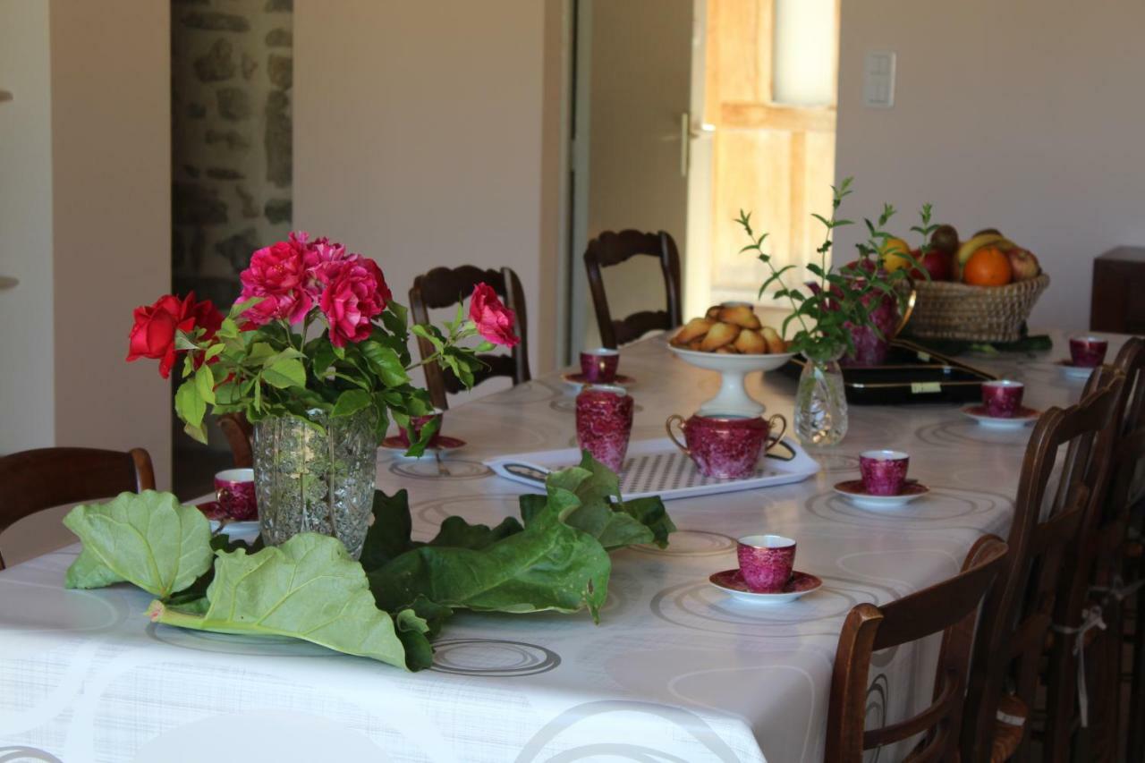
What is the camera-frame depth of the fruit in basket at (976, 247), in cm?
307.6
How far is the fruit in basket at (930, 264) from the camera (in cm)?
306.6
